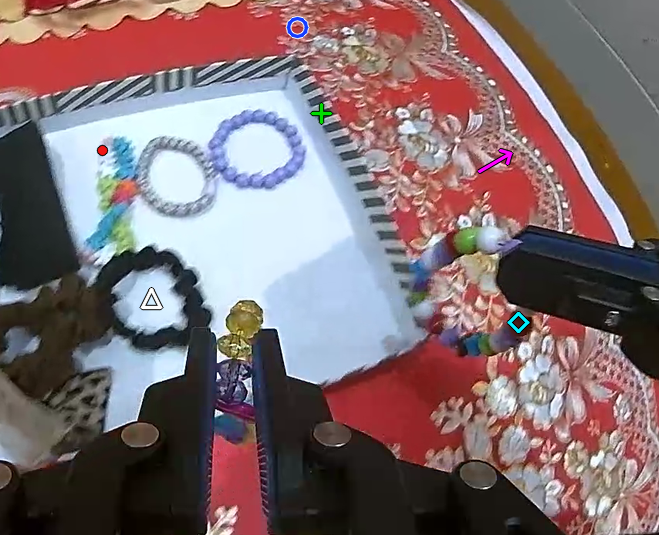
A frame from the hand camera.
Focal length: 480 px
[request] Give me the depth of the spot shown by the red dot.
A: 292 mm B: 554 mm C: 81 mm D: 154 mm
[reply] A
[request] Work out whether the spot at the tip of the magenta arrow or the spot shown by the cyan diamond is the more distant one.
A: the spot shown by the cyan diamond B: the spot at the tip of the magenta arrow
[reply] B
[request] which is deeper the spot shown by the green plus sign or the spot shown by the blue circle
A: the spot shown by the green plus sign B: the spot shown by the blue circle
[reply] B
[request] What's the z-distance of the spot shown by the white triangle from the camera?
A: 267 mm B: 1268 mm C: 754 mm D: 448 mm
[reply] A
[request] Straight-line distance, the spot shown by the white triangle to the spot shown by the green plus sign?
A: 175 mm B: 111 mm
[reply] A
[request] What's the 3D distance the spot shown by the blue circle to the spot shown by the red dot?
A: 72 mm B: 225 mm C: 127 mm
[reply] B
